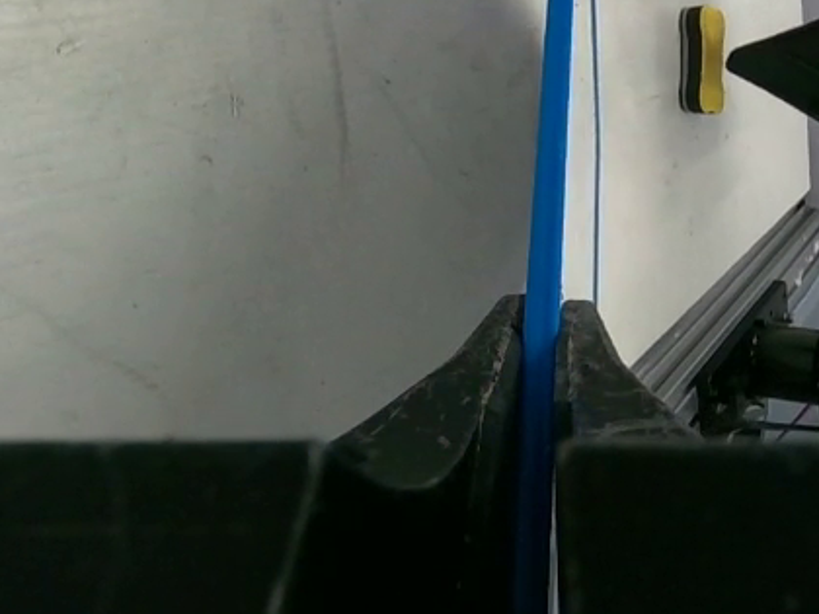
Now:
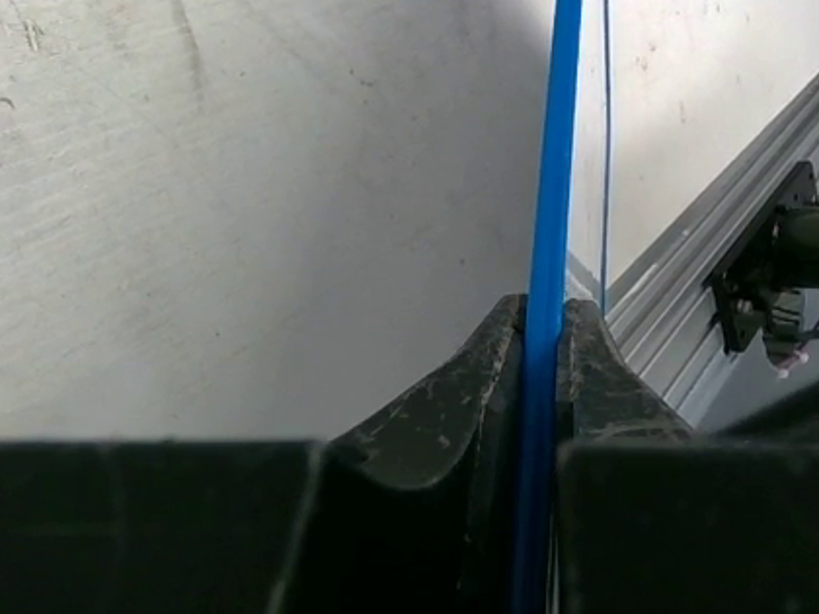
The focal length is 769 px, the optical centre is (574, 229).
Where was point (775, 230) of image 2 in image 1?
[753, 341]
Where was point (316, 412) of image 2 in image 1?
hidden
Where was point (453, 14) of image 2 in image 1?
[532, 121]
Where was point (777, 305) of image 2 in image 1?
[746, 411]
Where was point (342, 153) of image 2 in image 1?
[436, 231]
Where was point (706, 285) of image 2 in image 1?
[692, 386]
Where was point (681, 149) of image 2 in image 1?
[686, 258]
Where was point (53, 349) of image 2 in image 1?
[203, 380]
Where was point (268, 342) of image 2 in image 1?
[358, 394]
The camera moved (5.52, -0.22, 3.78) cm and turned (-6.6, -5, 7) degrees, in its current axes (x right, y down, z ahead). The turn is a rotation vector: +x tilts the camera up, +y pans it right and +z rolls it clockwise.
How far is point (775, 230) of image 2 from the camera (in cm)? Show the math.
In image 1: (753, 341)
Lens distortion: small
Corrected for the turn = (753, 341) rotated by (6.6, 5, -7) degrees = (831, 226)
Parallax in x = 831 - 775 = 56 px
Pixels from centre = 831 - 574 = 257 px
Depth = (focal length · move right - pixels from centre · move ahead) / parallax = (769 · 5.52 - 257 · 3.78) / 56 = (4244.88 - 971.46) / 56 = 3273.42 / 56 = 58.5 cm
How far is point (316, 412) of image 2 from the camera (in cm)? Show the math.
In image 1: hidden, so can't triangulate
Depth by eye ≈ 27.5 cm
